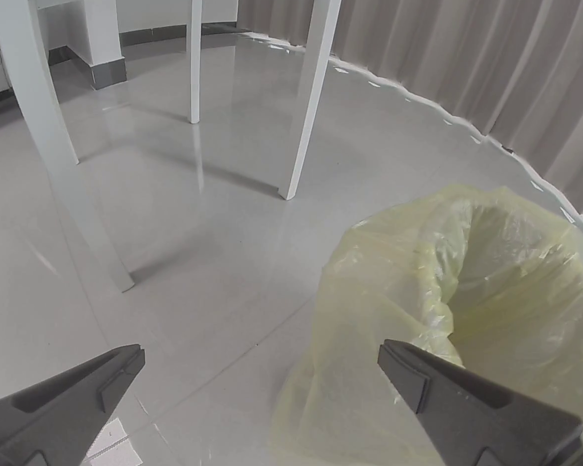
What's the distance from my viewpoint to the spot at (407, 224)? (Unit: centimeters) ~16.6 centimeters.
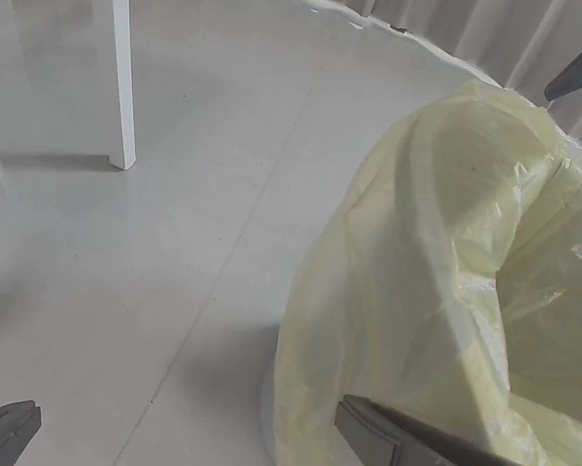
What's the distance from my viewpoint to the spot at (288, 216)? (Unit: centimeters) ~41.7 centimeters.
